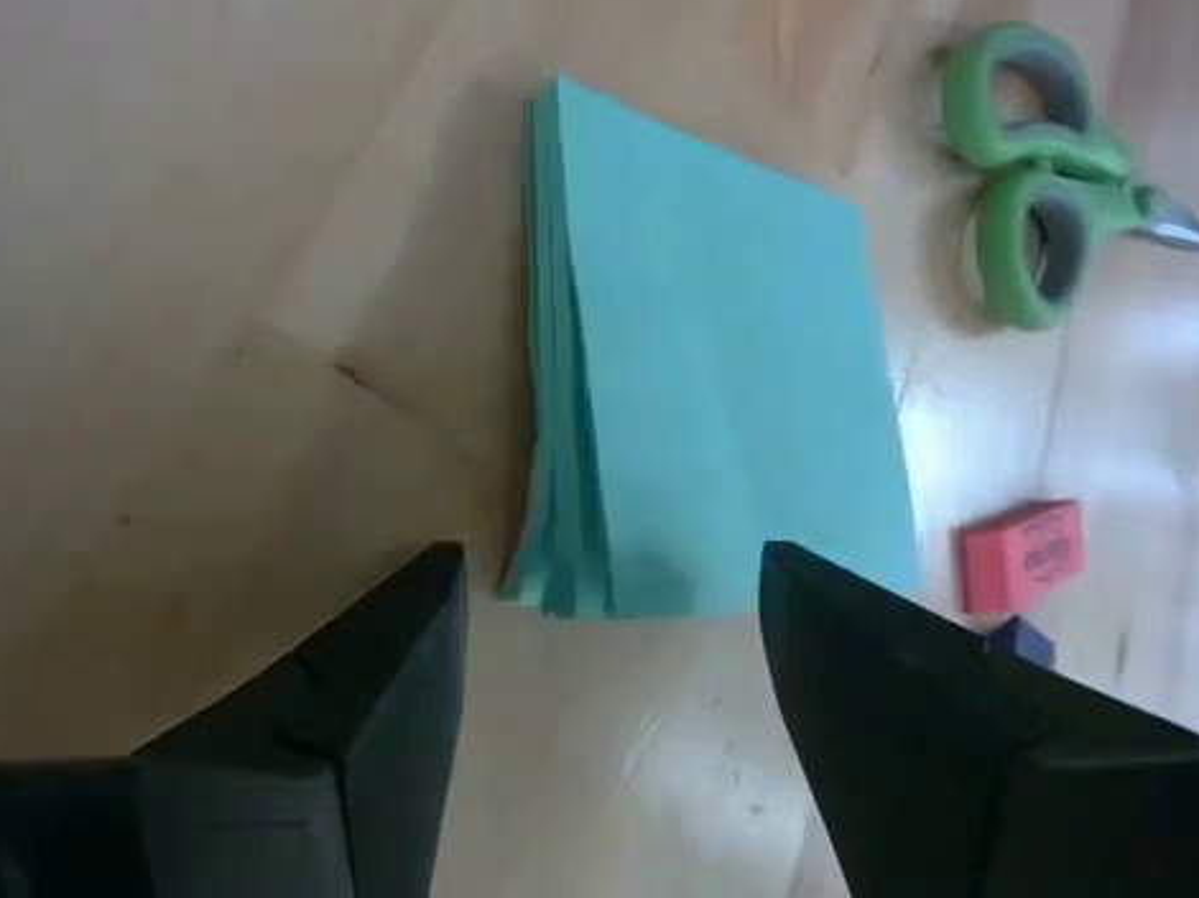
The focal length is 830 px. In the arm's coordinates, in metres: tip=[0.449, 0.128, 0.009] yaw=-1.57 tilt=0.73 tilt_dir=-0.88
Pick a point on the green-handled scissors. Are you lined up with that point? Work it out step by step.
Green-handled scissors: at (1065, 192)
Spot straight below the gripper: (592, 568)
Gap right in the picture ≈ 0.151 m
Gap up in the picture ≈ 0.087 m
Picture right, in the arm's axes = (cos(yaw), sin(yaw)) = (cos(-1.57), sin(-1.57)) = (0.001, -1.000)
Picture up, in the arm's axes = (-sin(yaw), cos(yaw)) = (1.000, 0.001)
Move = gap right × picture right + gap up × picture up = 0.151 × (0.001, -1.000) + 0.087 × (1.000, 0.001) = (0.087, -0.151) m
New position = tip + move = (0.449, 0.128) + (0.087, -0.151) = (0.536, -0.023) m
Distance to move = √(0.087² + (-0.151)²) = 0.174 m
Lined up (within 0.02 m)? 0.174 ≥ 0.02, so no
